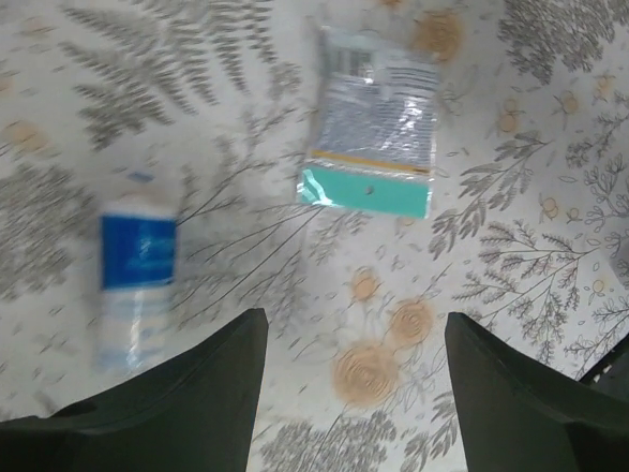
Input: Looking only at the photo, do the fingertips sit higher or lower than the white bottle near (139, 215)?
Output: lower
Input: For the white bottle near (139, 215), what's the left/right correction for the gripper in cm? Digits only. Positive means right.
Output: -10.2
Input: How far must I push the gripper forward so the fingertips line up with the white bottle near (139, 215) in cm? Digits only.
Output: 7.2
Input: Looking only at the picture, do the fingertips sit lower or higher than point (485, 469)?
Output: higher
